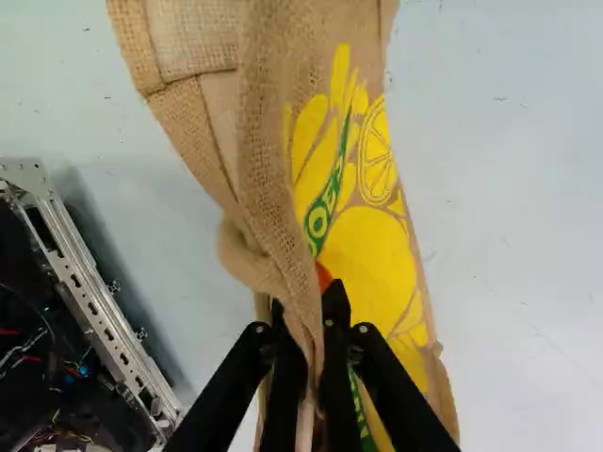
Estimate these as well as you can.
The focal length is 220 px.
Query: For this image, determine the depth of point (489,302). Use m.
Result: 0.384 m
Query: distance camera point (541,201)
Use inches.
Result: 13.1 in
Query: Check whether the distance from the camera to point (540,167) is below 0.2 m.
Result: No
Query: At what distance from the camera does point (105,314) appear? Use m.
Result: 0.361 m
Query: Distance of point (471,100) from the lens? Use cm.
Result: 30.5 cm
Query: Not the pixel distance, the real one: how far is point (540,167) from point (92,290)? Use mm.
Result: 707 mm
